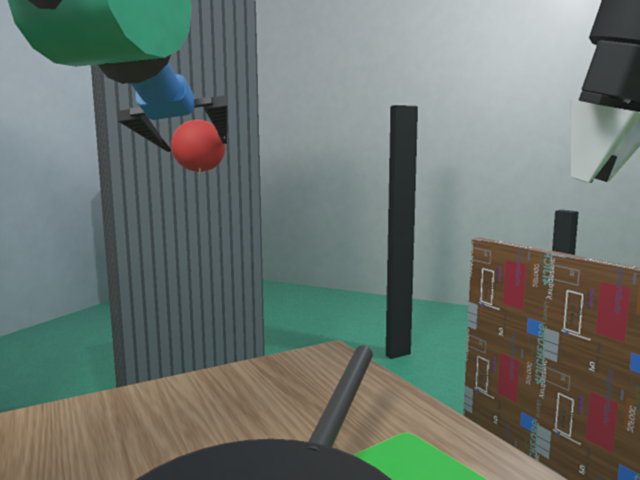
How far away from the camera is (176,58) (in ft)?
4.85

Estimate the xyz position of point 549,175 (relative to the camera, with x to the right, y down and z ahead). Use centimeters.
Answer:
(129.5, -36.4, 284.0)

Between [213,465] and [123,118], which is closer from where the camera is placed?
[213,465]

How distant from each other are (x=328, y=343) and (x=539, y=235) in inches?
96.92

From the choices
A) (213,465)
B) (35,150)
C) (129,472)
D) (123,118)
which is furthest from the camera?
(35,150)

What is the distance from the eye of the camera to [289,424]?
0.57 metres

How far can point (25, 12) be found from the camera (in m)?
0.44

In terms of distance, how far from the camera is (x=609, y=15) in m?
0.30

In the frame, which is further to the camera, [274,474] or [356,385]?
[356,385]

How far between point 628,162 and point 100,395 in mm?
2854

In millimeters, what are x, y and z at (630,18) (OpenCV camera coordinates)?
(180, -128, 291)

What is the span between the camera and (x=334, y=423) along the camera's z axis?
1.567 ft

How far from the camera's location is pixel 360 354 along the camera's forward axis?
22.80 inches

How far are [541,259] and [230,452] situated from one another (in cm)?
59.9

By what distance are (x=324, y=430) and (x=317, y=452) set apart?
0.081ft

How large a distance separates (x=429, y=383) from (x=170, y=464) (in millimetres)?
1820

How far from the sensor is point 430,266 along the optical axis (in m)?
3.22

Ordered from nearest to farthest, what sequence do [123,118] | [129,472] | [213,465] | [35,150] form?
[213,465] → [129,472] → [123,118] → [35,150]

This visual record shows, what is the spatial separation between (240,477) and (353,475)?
100 mm

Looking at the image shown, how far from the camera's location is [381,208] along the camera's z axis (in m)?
3.31

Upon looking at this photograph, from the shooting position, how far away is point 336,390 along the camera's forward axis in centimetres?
52.3

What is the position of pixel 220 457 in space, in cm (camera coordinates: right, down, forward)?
(-8.8, 19.2, 44.4)

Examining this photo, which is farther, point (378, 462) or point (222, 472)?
point (378, 462)
